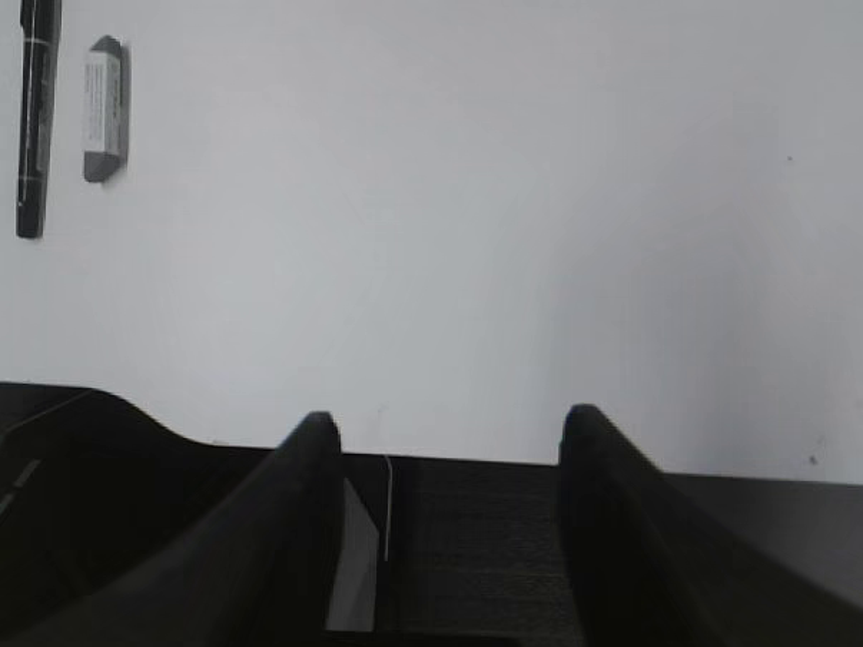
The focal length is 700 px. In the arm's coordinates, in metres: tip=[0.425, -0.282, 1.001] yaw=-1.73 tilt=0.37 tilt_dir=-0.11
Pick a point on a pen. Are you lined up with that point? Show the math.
Pen: at (32, 116)
Going straight down, the gripper lands at: (454, 343)
Gap right in the picture ≈ -0.189 m
Gap up in the picture ≈ 0.104 m
Picture right, in the arm's axes = (cos(yaw), sin(yaw)) = (cos(-1.73), sin(-1.73)) = (-0.159, -0.987)
Picture up, in the arm's axes = (-sin(yaw), cos(yaw)) = (0.987, -0.159)
Move = gap right × picture right + gap up × picture up = -0.189 × (-0.159, -0.987) + 0.104 × (0.987, -0.159) = (0.133, 0.170) m
Goal = tip + move = (0.425, -0.282) + (0.133, 0.170) = (0.558, -0.112) m
Length of the move = √(0.133² + 0.170²) = 0.216 m
Lined up (within 0.02 m)? 0.216 ≥ 0.02, so no
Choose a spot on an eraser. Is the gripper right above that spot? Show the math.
Eraser: at (100, 108)
Going straight down, the gripper lands at: (454, 343)
Gap right in the picture ≈ -0.155 m
Gap up in the picture ≈ 0.107 m
Picture right, in the arm's axes = (cos(yaw), sin(yaw)) = (cos(-1.73), sin(-1.73)) = (-0.159, -0.987)
Picture up, in the arm's axes = (-sin(yaw), cos(yaw)) = (0.987, -0.159)
Move = gap right × picture right + gap up × picture up = -0.155 × (-0.159, -0.987) + 0.107 × (0.987, -0.159) = (0.130, 0.136) m
Goal = tip + move = (0.425, -0.282) + (0.130, 0.136) = (0.555, -0.146) m
Length of the move = √(0.130² + 0.136²) = 0.188 m
Lined up (within 0.02 m)? 0.188 ≥ 0.02, so no
